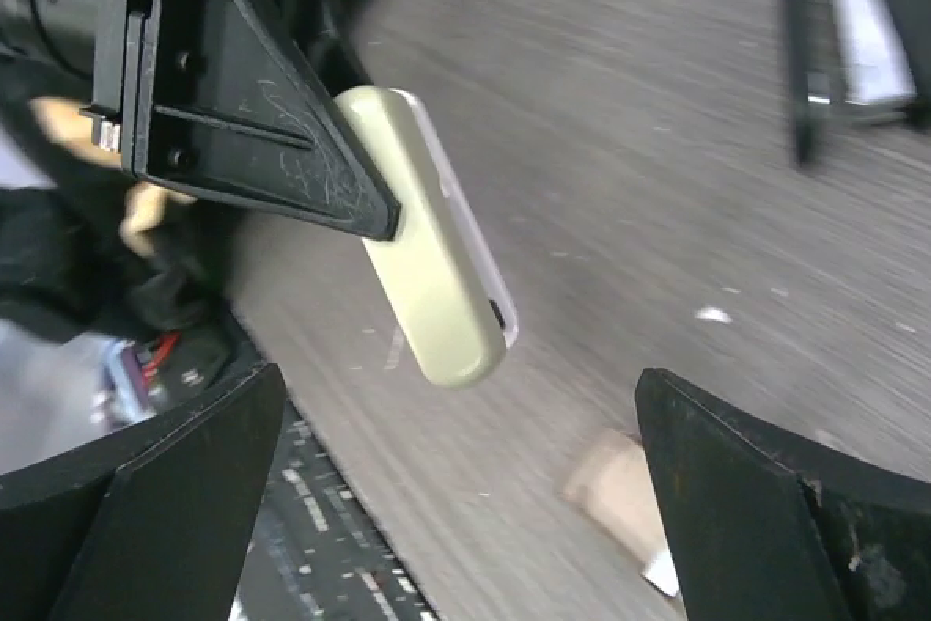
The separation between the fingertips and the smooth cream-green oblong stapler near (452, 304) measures 5.4 cm.
